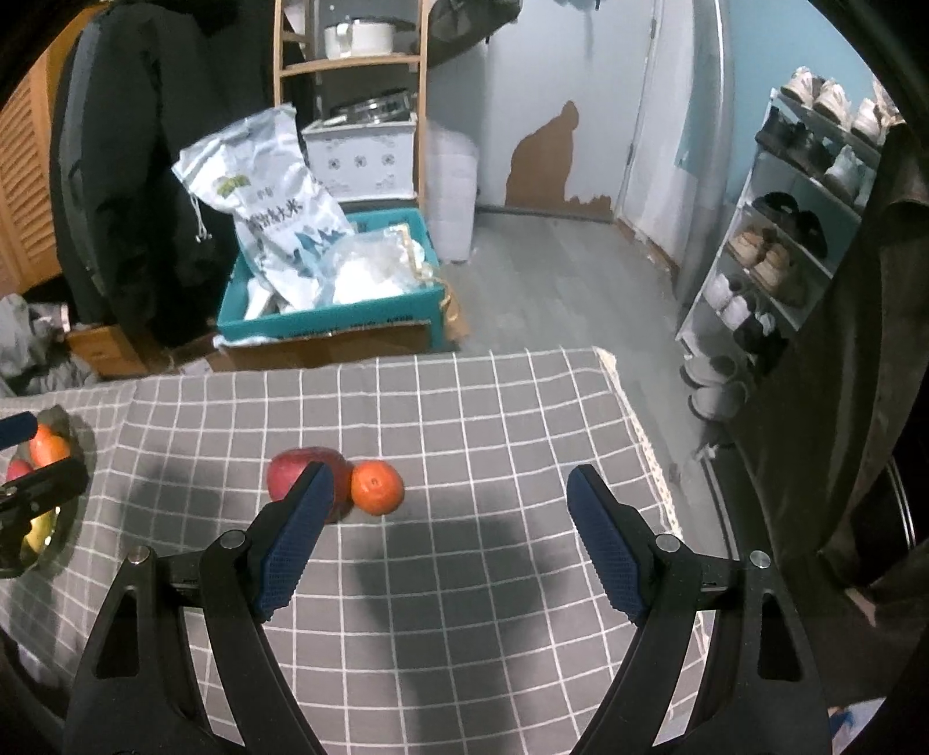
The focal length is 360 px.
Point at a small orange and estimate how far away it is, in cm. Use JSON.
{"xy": [375, 481], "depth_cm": 27.2}
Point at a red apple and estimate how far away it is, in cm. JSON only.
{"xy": [285, 467], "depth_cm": 24.6}
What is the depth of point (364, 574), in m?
0.257
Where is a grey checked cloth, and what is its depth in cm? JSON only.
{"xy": [456, 622], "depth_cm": 23.1}
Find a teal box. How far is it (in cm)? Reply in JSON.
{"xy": [421, 305], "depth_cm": 51.3}
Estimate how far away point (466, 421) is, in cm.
34.9
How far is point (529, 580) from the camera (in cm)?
25.1
